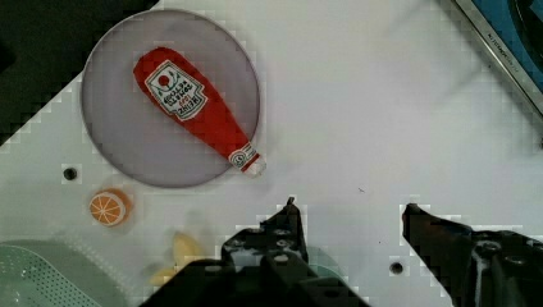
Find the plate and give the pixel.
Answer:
(114, 147)

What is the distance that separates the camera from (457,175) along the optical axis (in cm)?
49.8

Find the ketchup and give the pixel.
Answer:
(197, 113)

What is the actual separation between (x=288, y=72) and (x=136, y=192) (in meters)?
0.25

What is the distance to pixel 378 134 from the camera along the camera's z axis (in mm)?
495

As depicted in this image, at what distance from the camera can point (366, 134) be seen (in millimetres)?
496

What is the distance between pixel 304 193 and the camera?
0.50 m

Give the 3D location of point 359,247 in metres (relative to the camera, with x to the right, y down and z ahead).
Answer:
(0.103, 0.125, 0.501)

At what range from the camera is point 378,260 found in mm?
501

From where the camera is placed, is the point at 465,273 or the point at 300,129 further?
the point at 300,129

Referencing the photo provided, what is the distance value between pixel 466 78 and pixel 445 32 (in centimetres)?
6.3

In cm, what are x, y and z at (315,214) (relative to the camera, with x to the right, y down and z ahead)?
(4.8, 8.3, 50.1)

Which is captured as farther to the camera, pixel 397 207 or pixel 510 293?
pixel 397 207

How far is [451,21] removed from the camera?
0.49 metres

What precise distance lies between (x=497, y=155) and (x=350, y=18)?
25.1cm

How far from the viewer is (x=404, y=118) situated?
49.4 centimetres

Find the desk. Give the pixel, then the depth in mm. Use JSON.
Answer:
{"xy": [383, 115], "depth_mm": 494}

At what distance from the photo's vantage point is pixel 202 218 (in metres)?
0.51

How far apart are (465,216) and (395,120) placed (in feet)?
0.49
